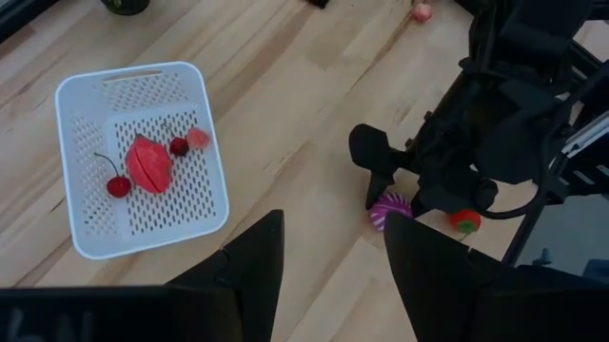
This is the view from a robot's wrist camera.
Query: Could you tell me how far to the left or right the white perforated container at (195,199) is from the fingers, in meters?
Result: left: 0.153
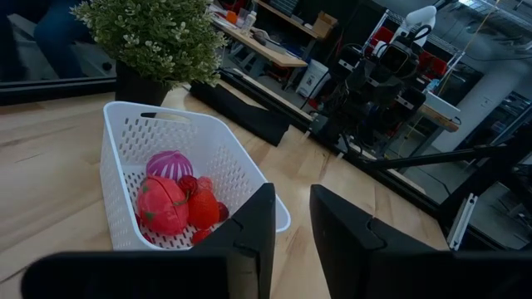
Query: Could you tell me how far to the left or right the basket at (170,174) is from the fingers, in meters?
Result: left: 0.120
